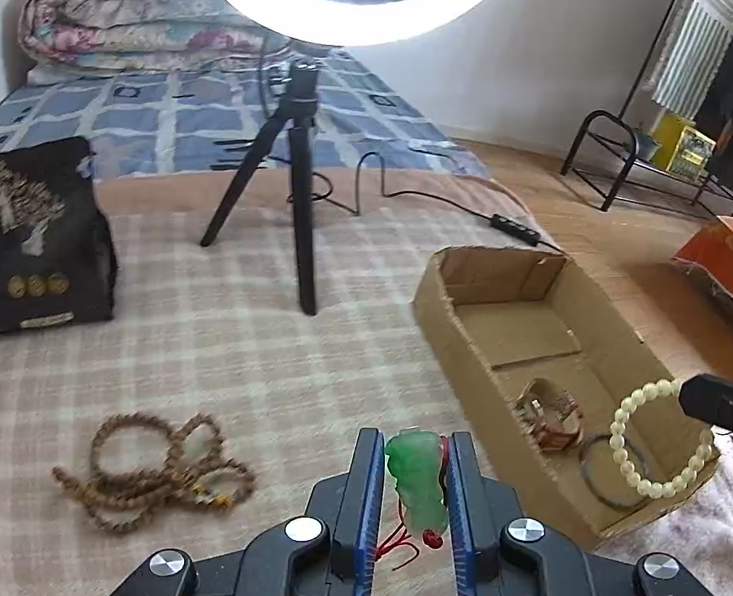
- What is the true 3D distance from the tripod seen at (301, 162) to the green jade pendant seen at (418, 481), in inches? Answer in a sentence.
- The green jade pendant seen at (418, 481) lies at a distance from the tripod seen at (301, 162) of about 11.1 inches.
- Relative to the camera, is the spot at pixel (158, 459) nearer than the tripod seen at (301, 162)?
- Yes.
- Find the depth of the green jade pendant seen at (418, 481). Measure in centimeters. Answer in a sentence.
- Looking through the camera, the green jade pendant seen at (418, 481) is about 11.2 centimeters away.
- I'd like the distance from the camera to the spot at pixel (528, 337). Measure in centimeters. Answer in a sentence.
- The spot at pixel (528, 337) sits 39.6 centimeters from the camera.
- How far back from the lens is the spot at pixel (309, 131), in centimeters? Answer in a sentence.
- The spot at pixel (309, 131) appears at a camera distance of 33.3 centimeters.
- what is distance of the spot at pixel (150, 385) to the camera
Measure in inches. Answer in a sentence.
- The spot at pixel (150, 385) has a depth from the camera of 11.2 inches.
